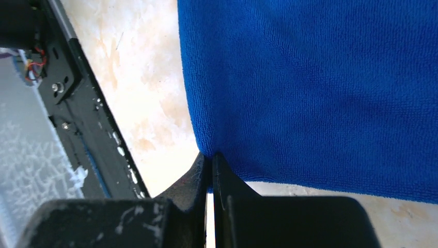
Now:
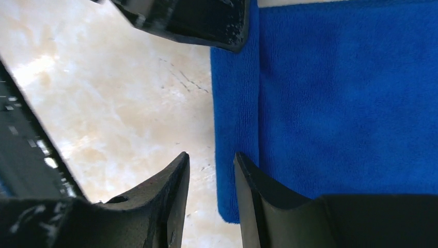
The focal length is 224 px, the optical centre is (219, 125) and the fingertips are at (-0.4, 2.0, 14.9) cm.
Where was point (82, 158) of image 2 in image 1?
[139, 147]
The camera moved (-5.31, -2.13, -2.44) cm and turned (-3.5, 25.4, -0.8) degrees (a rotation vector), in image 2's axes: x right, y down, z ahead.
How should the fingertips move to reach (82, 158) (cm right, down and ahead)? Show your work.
Match in image 1: (139, 147)
Lens distortion: small
With the camera's turn undone = (139, 147) rotated by (3.5, -25.4, 0.8) degrees = (-5, 136)
Disparity in x = -5 - 82 = -87 px
Pixels from centre = -5 - 219 = -224 px
Depth = (focal length * move right - pixels from centre * move ahead) / disparity = (224 * (-5.31) - (-224) * (-2.44)) / (-87) = (-1189.44 - 546.56) / (-87) = -1736 / (-87) = 20.0 cm
Right of the camera ≈ -12.4 cm
Down from the camera ≈ 3.0 cm
Offset = (right, down, depth) - fingertips = (-12.4, 3.0, 20.0) - (-0.4, 2.0, 14.9) = (-12.0, 1.0, 5.1) cm
Between the fingers? no
